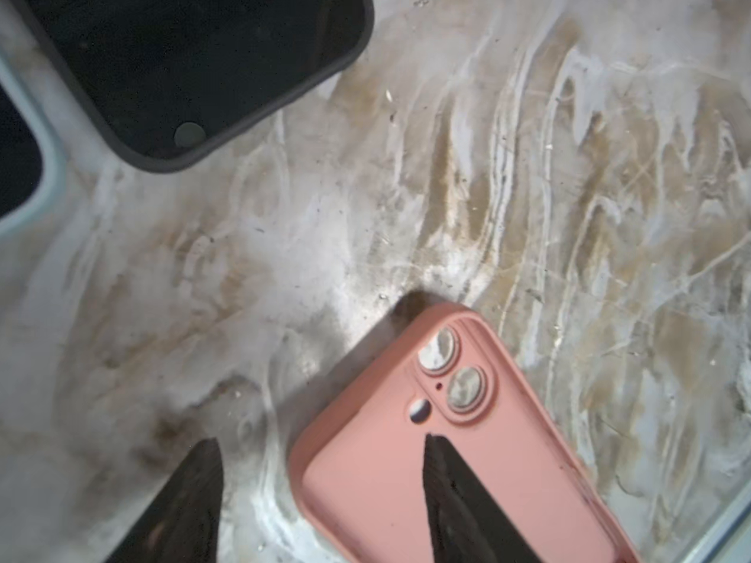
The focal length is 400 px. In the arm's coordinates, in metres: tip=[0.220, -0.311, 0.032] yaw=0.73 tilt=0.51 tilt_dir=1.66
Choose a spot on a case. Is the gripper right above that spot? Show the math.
Case: pixel (356, 478)
Where the gripper would land: (295, 418)
Gap right in the picture ~ 0.020 m
Gap up in the picture ~ -0.020 m
Picture right, in the arm's axes = (cos(yaw), sin(yaw)) = (cos(0.73), sin(0.73)) = (0.745, 0.667)
Picture up, in the arm's axes = (-sin(yaw), cos(yaw)) = (-0.667, 0.745)
Move = gap right * picture right + gap up * picture up = 0.020 * (0.745, 0.667) + (-0.020) * (-0.667, 0.745) = (0.028, -0.002) m
Goal = tip + move = (0.220, -0.311) + (0.028, -0.002) = (0.248, -0.313) m
Length of the move = sqrt(0.028**2 + (-0.002)**2) = 0.028 m
Lined up (within 0.02 m)? 0.028 >= 0.02, so no
